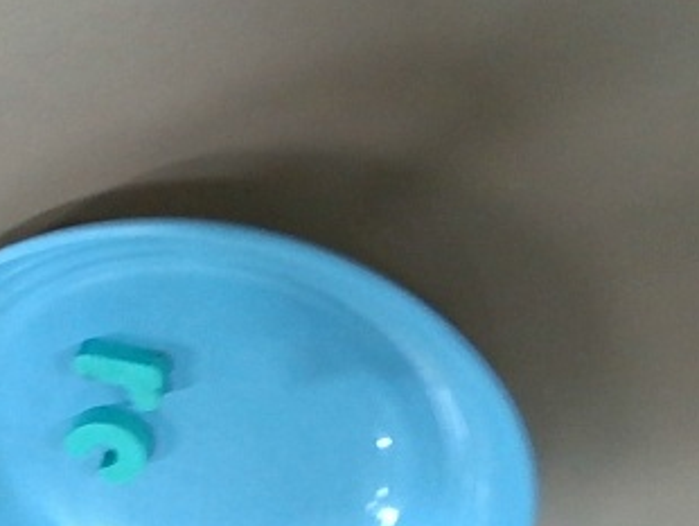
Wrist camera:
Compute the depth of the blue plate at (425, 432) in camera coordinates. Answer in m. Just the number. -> 0.250
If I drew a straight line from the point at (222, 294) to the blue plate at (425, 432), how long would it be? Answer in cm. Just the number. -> 7.2
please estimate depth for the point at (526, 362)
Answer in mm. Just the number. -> 249
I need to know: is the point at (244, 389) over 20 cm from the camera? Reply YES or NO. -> YES
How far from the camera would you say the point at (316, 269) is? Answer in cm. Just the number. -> 21.0
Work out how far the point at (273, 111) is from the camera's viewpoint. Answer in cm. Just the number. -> 21.0
